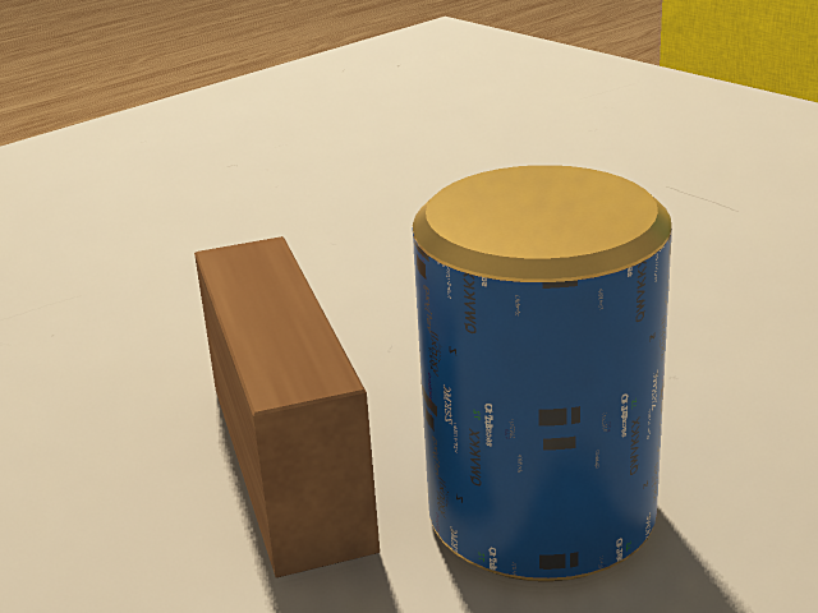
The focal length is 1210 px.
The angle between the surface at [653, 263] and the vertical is 0°.
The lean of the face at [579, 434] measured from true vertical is 0°.
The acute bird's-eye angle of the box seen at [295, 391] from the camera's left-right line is 73°.
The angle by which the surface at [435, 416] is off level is 90°.
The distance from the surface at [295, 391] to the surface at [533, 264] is 85 millimeters.
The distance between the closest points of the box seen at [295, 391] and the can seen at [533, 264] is 18 millimeters.
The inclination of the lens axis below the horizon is 28°.
